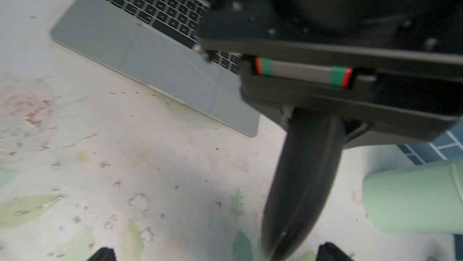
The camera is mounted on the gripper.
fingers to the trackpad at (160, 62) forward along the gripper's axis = 27 cm
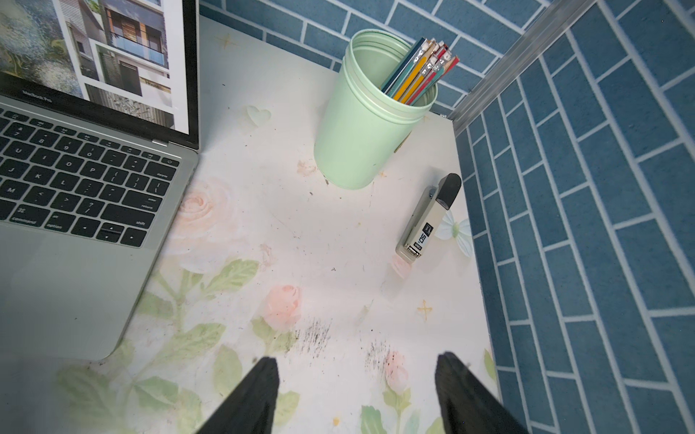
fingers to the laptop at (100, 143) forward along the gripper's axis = 21 cm
